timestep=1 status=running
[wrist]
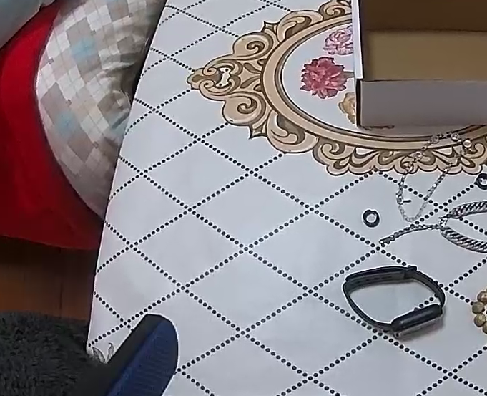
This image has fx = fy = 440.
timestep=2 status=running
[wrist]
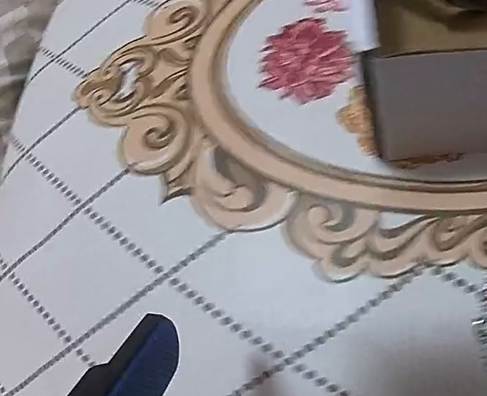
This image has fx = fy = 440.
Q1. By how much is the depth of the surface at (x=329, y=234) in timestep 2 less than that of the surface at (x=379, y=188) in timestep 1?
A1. 0.184 m

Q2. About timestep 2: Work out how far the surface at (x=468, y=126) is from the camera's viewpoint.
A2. 0.135 m

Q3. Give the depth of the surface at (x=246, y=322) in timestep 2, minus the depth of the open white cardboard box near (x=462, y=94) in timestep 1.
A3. -0.138 m

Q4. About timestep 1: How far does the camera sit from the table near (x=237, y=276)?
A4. 0.353 m

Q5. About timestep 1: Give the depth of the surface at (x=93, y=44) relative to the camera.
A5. 0.469 m

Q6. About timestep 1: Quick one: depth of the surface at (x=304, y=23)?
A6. 0.431 m

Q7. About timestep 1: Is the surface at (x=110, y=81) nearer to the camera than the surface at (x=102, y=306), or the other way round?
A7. The surface at (x=102, y=306)

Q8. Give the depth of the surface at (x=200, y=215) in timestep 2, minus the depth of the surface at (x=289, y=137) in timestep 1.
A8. -0.197 m

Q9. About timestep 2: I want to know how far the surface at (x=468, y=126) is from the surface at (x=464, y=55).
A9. 0.044 m

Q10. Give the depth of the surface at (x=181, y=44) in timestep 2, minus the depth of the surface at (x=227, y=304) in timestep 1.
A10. -0.121 m

